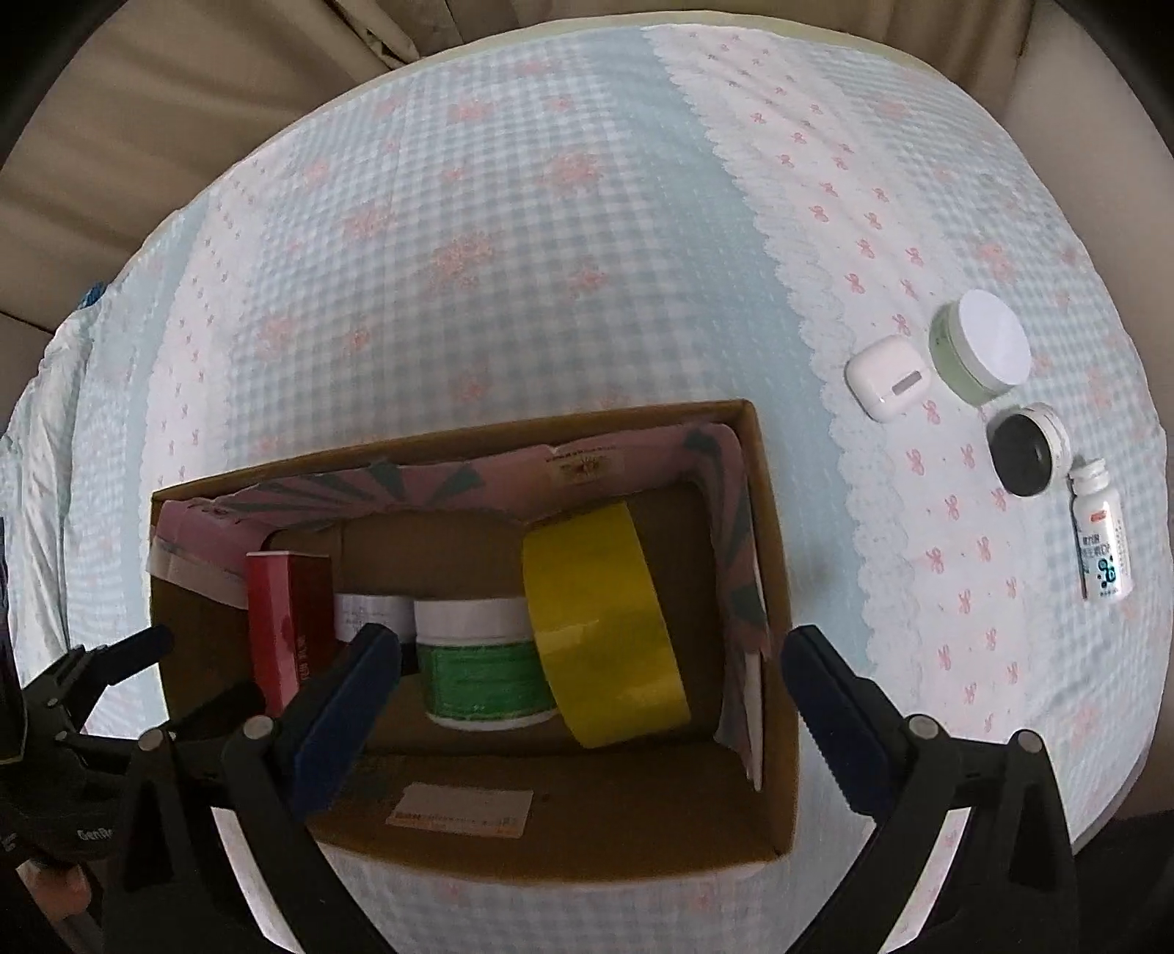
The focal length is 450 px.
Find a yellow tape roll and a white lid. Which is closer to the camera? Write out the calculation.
Yellow tape roll: at (602, 624), depth ~ 13.7 cm
White lid: at (472, 620), depth ~ 16.9 cm
Compare the depths: 13.7 < 16.9
Answer: yellow tape roll
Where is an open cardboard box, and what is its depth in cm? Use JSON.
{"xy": [771, 514], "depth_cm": 13.0}
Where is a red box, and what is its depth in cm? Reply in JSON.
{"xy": [283, 624], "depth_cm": 19.9}
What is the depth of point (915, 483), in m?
0.205
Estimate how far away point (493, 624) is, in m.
0.169
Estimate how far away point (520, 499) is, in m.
0.191
